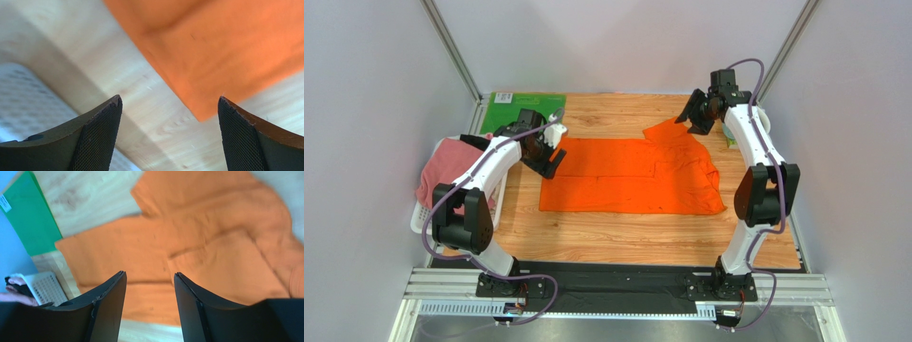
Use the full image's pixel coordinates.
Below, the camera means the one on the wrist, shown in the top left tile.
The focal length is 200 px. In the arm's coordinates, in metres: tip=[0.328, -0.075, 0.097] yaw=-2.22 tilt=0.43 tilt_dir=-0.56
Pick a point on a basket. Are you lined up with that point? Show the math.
Basket: at (10, 96)
Going straight down, the gripper lands at: (173, 55)
Offset right in the image ≈ -0.154 m
Offset up in the image ≈ -0.022 m
Image right, in the arm's axes = (cos(yaw), sin(yaw)) = (cos(-2.22), sin(-2.22)) = (-0.605, -0.797)
Image up, in the arm's axes = (-sin(yaw), cos(yaw)) = (0.797, -0.605)
Move = offset right × image right + offset up × image up = -0.154 × (-0.605, -0.797) + (-0.022) × (0.797, -0.605) = (0.076, 0.136) m
Goal = tip + move = (0.328, -0.075) + (0.076, 0.136) = (0.404, 0.061) m
Distance to move = √(0.076² + 0.136²) = 0.156 m
Lined up (within 0.02 m)? 0.156 ≥ 0.02, so no
